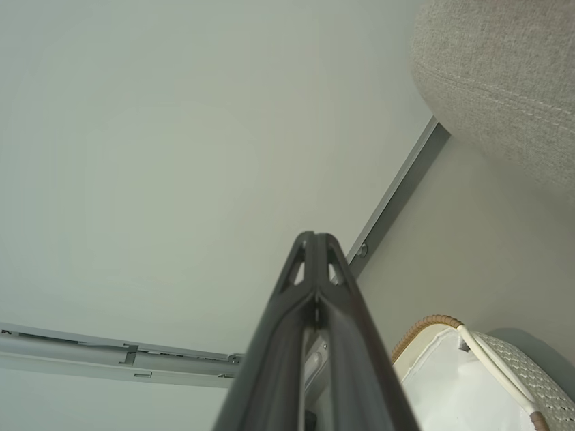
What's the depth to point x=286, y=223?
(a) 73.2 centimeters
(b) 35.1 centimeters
a
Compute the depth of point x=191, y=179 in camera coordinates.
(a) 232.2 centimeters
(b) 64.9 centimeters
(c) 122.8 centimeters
b
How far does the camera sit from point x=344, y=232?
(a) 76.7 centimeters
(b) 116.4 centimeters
a
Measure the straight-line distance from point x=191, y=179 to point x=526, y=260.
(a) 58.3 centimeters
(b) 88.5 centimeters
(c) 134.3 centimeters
a
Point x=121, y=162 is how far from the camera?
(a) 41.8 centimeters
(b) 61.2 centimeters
b
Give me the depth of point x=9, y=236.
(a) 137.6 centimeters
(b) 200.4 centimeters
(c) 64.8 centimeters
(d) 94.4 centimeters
c
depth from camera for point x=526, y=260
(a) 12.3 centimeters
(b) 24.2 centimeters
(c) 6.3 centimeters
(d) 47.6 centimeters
d
